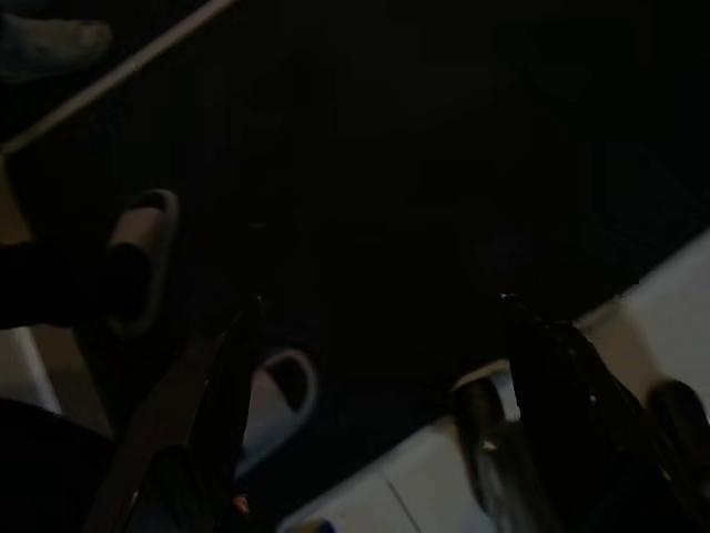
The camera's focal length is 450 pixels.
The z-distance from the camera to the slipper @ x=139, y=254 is 0.80 metres.
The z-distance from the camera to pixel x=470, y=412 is 0.65 metres.
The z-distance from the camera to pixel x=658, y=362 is 0.65 metres.
